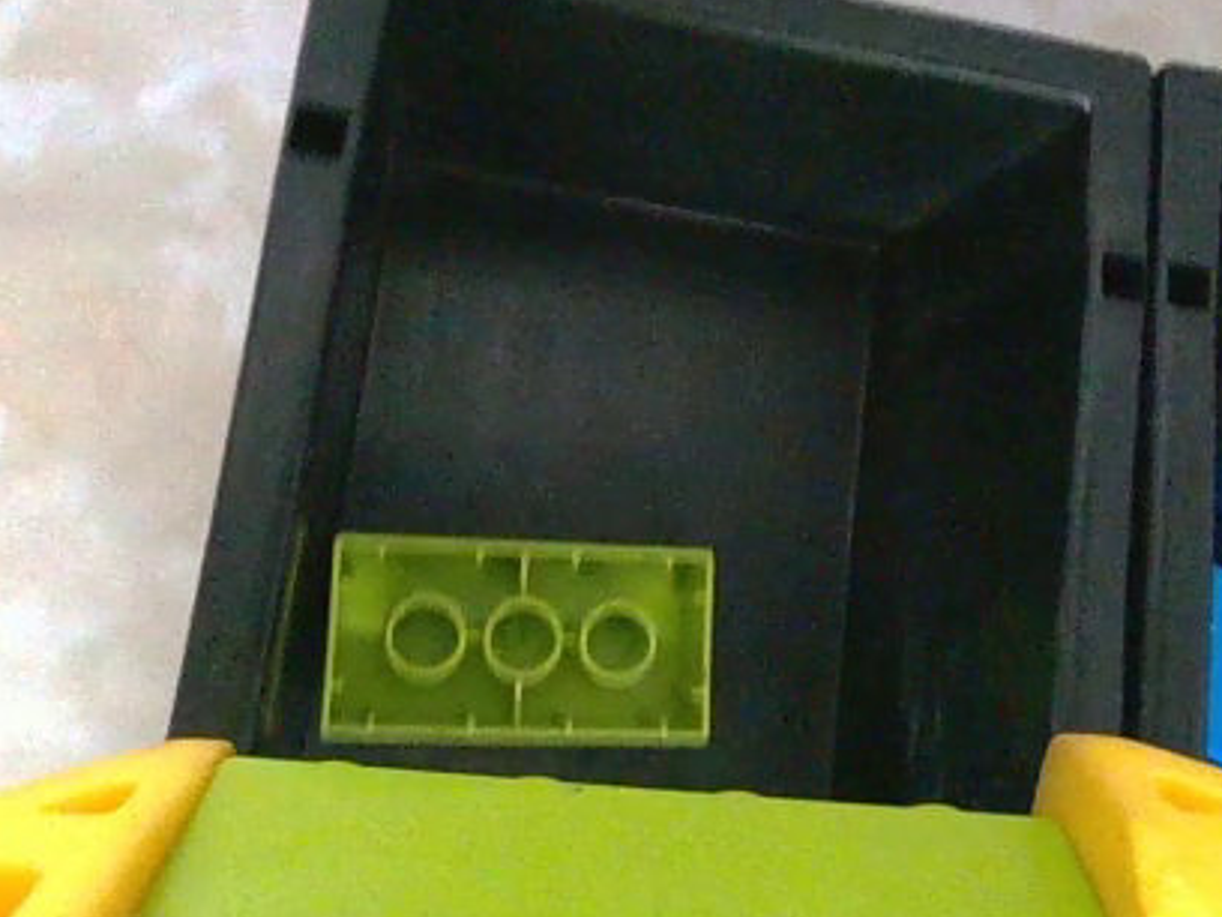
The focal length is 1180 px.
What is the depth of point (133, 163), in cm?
22.1
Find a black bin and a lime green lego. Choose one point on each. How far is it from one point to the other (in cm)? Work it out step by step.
Black bin: at (660, 253), depth ≈ 23.3 cm
Lime green lego: at (468, 642), depth ≈ 19.3 cm
Offset in the image plane ≈ 7.5 cm
Depth offset = 23.3 - 19.3 = 4.0 cm
Distance = √(offset in the image plane² + depth offset²) = √(7.5² + 4.0²) = 8.5 cm
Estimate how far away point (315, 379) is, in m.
0.143
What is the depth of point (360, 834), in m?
0.078
